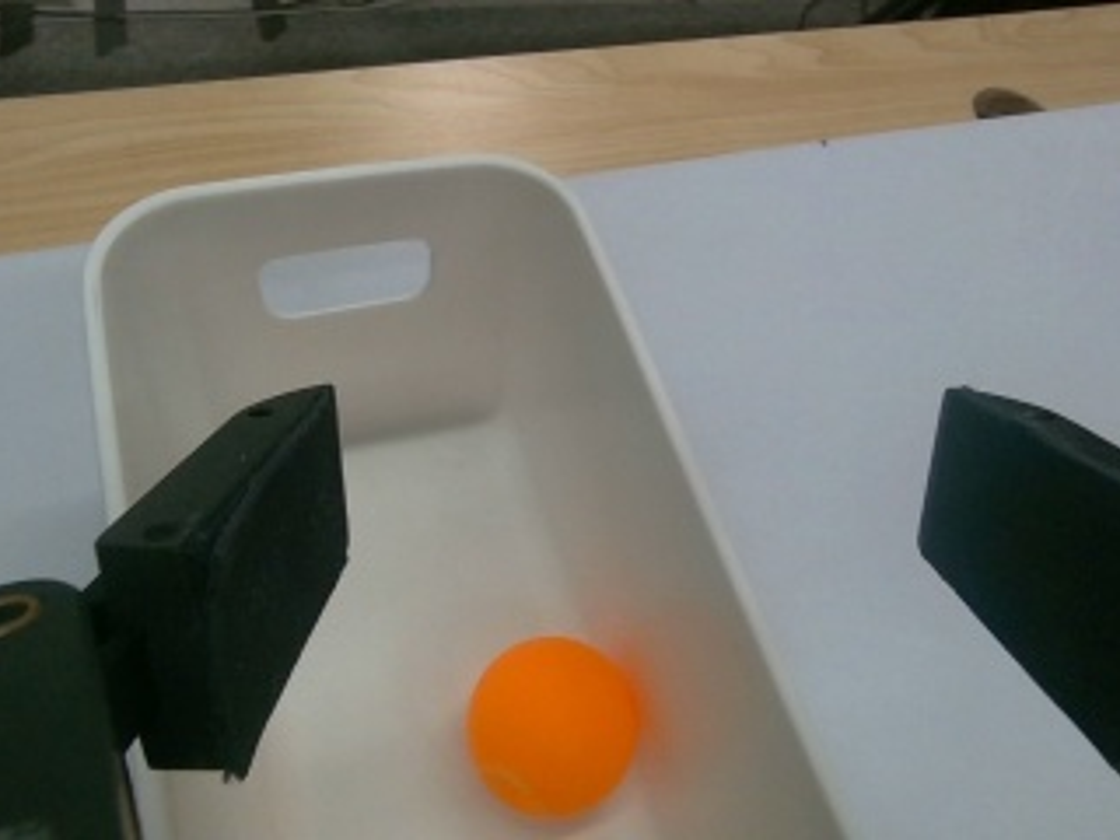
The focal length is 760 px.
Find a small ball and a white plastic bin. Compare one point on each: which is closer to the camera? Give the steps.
Small ball: pixel (554, 726), depth ≈ 18.9 cm
White plastic bin: pixel (638, 351), depth ≈ 15.0 cm
Comparison: 15.0 < 18.9
Answer: white plastic bin
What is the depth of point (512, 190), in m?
0.174
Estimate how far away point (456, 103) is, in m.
0.353
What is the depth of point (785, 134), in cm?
38.2
